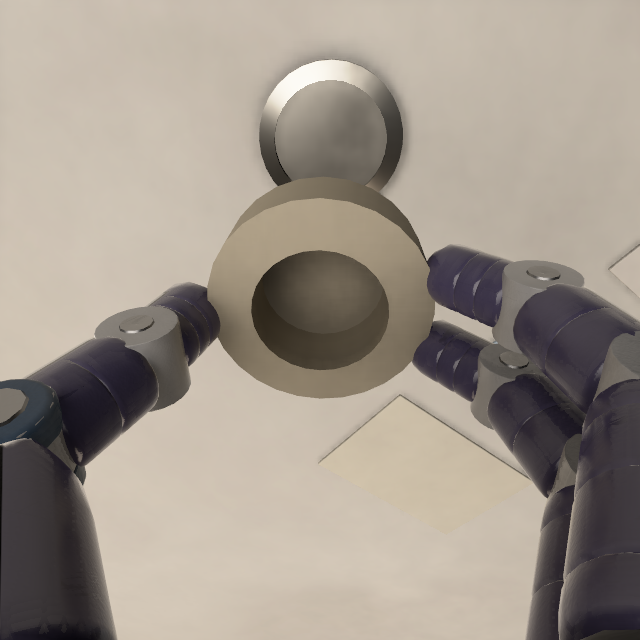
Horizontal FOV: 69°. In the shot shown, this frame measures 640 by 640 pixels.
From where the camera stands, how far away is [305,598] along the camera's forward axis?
0.613 m

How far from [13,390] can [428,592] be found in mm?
637

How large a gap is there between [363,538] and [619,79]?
19.18 inches

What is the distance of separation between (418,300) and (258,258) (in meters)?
0.042

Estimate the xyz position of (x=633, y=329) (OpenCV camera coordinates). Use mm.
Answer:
(53, 2, 77)

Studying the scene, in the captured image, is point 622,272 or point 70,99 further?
point 622,272

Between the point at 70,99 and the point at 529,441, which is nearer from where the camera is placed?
the point at 529,441

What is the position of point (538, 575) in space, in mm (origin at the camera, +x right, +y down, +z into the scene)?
(34, 40, 72)

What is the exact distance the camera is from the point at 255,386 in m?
0.412

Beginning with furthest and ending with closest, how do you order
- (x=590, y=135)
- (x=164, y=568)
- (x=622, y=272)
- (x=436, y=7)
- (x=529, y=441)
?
(x=164, y=568) > (x=622, y=272) > (x=590, y=135) > (x=436, y=7) > (x=529, y=441)

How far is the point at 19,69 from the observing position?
281 millimetres

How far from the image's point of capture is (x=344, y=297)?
0.139 m

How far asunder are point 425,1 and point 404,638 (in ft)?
2.469

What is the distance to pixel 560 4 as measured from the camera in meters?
0.250

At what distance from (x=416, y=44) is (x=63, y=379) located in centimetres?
26.5

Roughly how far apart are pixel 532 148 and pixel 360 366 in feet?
0.777

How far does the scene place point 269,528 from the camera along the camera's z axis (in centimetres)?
53.0

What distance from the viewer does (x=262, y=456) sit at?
0.463 meters

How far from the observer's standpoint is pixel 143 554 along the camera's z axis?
22.60 inches

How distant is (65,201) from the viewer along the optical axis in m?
0.326

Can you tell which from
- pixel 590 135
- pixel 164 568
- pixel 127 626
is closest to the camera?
pixel 590 135

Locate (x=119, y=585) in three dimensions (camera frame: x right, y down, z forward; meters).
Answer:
(-0.269, 0.356, 0.619)
